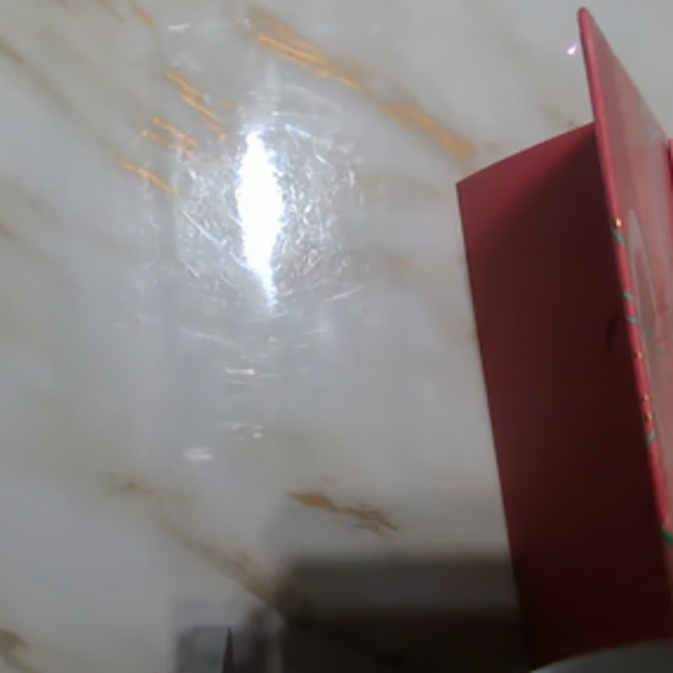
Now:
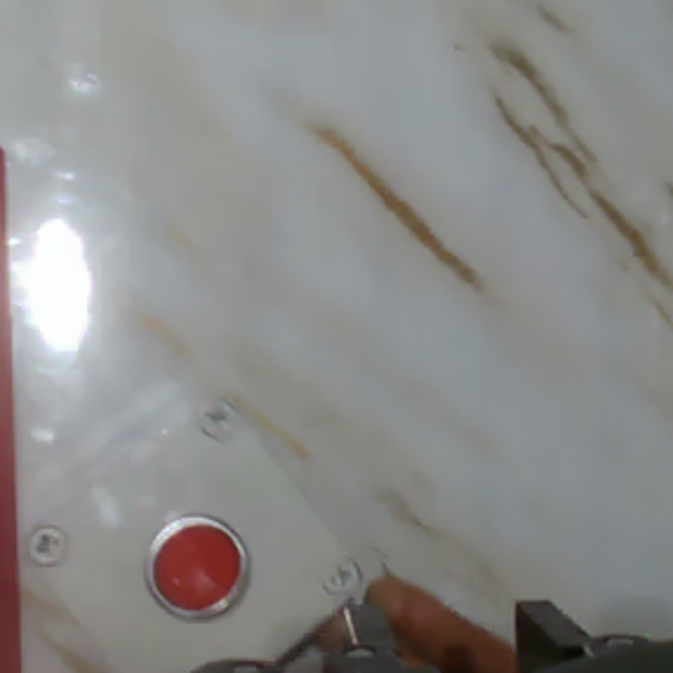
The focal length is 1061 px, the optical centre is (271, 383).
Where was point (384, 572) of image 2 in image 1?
out of view
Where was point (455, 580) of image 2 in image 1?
out of view
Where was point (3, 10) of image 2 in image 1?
out of view
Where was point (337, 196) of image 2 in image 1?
out of view
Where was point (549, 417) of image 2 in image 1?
out of view
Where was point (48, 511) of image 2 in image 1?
out of view
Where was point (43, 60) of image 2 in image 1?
out of view
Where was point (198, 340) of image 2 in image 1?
out of view
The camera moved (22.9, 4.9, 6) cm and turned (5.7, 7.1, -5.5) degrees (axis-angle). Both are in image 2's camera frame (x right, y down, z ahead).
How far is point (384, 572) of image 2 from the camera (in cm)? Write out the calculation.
Same point in image 1: out of view, so can't triangulate
Estimated depth ≈ 39.4 cm
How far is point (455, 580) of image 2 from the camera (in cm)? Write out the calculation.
Same point in image 1: out of view, so can't triangulate
Estimated depth ≈ 39.7 cm
